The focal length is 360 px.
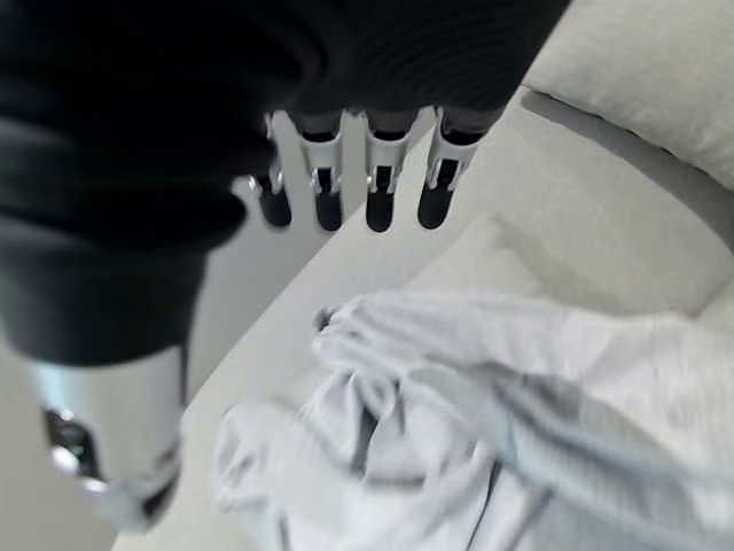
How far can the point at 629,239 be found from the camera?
0.39m

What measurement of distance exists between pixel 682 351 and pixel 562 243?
24.6 cm

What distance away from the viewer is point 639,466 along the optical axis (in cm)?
16.7

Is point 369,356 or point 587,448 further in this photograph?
point 369,356

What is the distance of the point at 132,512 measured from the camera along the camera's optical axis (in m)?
0.07

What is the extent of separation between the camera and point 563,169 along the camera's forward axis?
1.385 feet

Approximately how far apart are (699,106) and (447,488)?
0.39m

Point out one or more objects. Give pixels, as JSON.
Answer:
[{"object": "heaped garment", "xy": [482, 449]}]

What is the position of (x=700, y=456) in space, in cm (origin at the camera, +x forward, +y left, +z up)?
(16.0, -15.6, -7.3)

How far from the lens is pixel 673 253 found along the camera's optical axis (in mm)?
382

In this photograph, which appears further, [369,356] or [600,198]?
[600,198]

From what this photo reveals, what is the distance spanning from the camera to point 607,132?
0.42 metres

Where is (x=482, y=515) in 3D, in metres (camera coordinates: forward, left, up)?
(0.195, -0.071, -0.120)

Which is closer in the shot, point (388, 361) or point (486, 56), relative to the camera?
point (486, 56)

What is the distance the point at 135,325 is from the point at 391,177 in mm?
133

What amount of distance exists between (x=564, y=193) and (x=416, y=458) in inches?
14.26

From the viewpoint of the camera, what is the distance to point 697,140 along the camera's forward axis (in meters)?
0.33

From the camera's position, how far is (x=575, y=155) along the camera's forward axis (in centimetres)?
42.2
